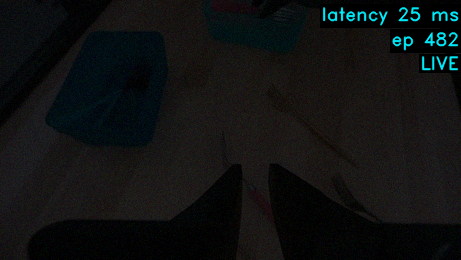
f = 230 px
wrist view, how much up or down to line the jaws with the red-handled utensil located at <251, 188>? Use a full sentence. In the end effector frame, the vertical misalignment between the approach axis and the red-handled utensil located at <251, 188> is 5 inches down.
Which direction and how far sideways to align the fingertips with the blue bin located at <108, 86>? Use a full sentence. Centering the tool tip on the blue bin located at <108, 86> calls for a sideways translation of 9 inches left.
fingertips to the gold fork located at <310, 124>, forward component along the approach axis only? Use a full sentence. The along-axis distance from the fingertips to the gold fork located at <310, 124> works out to 10 inches.
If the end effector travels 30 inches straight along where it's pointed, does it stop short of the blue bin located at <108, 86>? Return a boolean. False
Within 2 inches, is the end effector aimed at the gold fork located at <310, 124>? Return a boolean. False
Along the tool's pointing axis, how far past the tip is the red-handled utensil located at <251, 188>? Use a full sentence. The remaining forward travel before the fingers are even with the red-handled utensil located at <251, 188> is 7 inches.
